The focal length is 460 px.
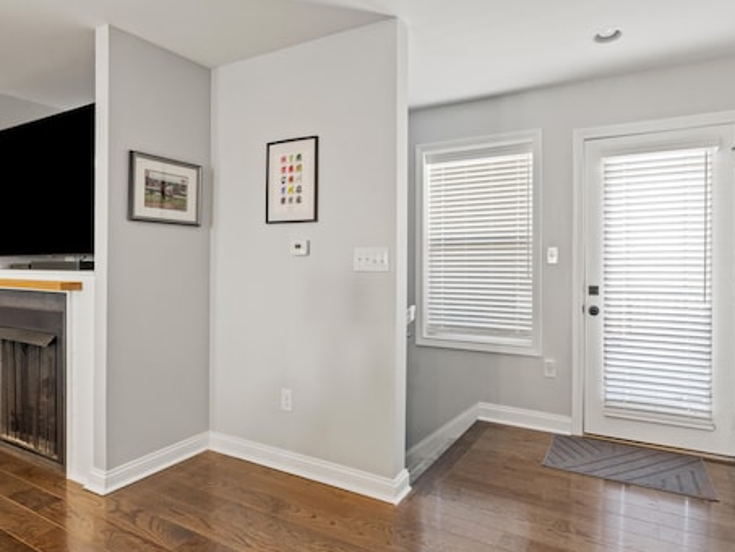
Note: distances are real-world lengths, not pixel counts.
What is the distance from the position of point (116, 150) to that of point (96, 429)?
145 cm

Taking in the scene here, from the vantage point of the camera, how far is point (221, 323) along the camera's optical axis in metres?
3.01

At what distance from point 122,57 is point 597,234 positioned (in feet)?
9.76

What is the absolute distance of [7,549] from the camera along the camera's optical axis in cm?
208

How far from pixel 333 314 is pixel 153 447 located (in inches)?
50.2

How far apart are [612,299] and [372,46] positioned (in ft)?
7.02

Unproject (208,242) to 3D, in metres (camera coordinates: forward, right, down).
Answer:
(3.02, -0.99, -0.22)

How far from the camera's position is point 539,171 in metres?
3.07

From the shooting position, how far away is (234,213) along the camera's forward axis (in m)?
2.92

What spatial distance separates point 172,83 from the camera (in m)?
2.77

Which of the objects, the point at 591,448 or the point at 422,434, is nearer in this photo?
the point at 591,448

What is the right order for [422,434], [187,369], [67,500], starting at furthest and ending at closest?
[422,434] > [187,369] > [67,500]

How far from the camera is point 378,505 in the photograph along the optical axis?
2.29m

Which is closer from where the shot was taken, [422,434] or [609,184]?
[609,184]

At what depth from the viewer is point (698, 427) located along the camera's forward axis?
103 inches

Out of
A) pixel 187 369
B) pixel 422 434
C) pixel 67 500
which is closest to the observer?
pixel 67 500

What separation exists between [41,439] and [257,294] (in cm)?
147

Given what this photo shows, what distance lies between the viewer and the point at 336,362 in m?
2.54

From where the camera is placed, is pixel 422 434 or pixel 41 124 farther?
pixel 422 434

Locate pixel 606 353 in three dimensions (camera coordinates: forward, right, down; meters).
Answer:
(2.89, 1.59, 0.51)

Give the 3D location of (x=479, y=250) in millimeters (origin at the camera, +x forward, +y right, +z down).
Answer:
(3408, 869, -197)

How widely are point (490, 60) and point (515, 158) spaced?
78cm

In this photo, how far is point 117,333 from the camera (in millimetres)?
2557
